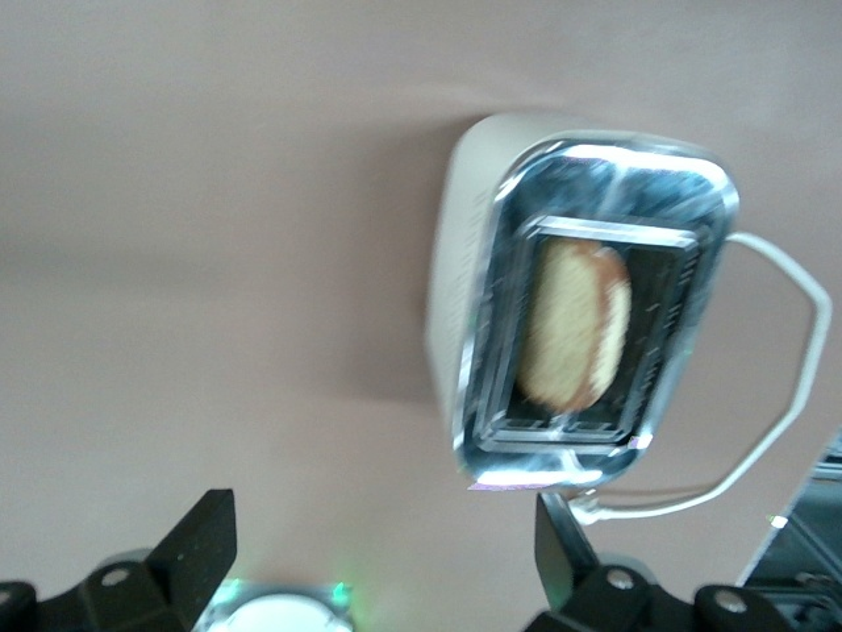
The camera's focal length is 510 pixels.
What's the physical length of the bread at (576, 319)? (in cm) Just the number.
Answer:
10.8
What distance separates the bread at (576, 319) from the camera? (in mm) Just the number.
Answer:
301
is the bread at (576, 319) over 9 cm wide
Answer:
No
